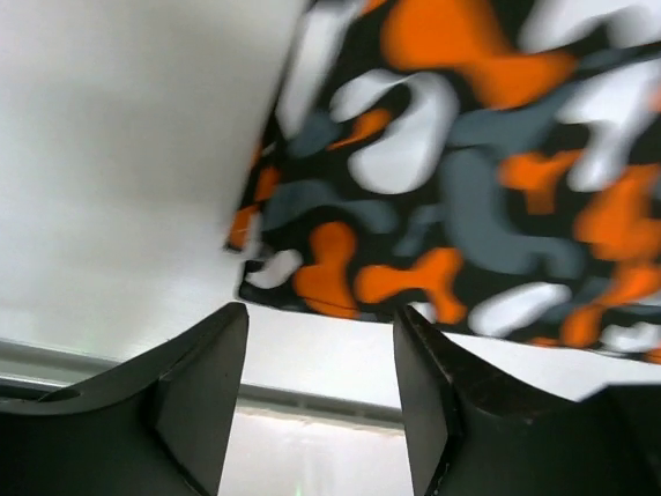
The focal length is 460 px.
Please verify whether the lens is less than 440 mm from pixel (17, 231). -> Yes
Give the depth of pixel (267, 24) relative to the camera. I need it in millimetres. Just the number. -> 143
How far does pixel (166, 387) sit from pixel (215, 216)? I need it in millimetres. Just the number. -> 122
How far is pixel (324, 487) from me, looking through this camera? I need it in millimetres. Just the number. -> 442
Could you estimate how far pixel (97, 215) is from the camera? I need it in millimetres. Just the number. -> 190
What's the camera's distance to pixel (119, 197)? I need it in millimetres. Just the number. -> 184
